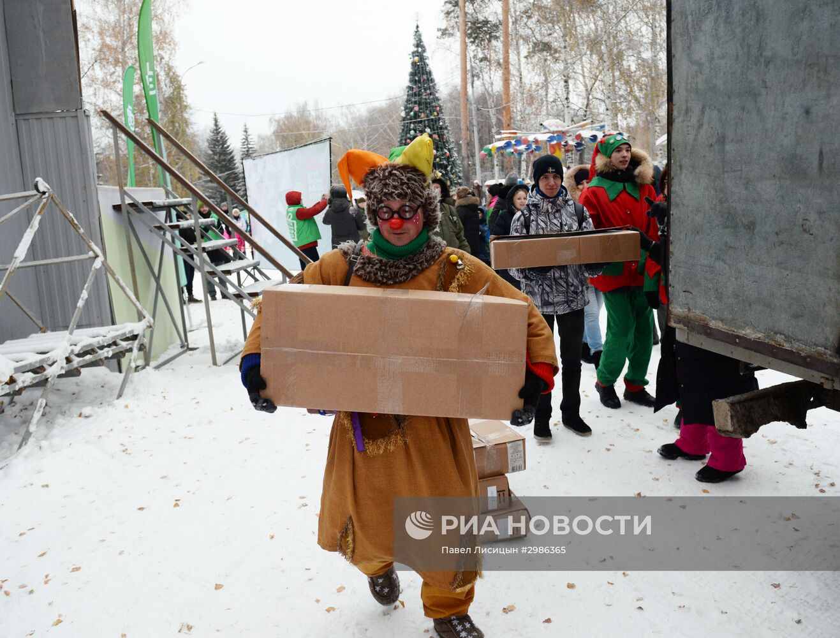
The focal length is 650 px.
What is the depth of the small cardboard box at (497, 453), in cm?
326.4
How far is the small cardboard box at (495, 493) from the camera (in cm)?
324.4
